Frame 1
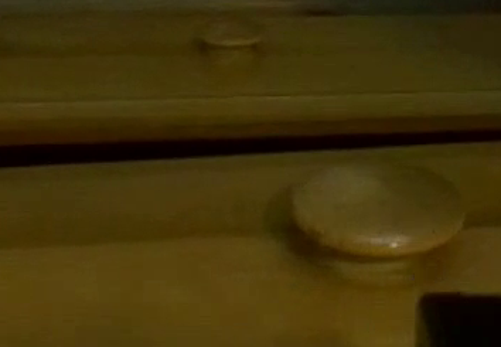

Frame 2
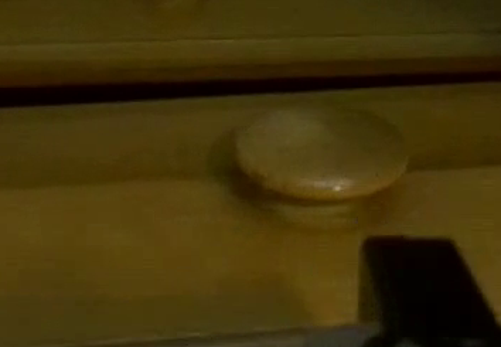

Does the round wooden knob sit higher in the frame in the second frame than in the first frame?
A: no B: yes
B
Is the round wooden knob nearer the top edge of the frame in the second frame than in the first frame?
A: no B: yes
B
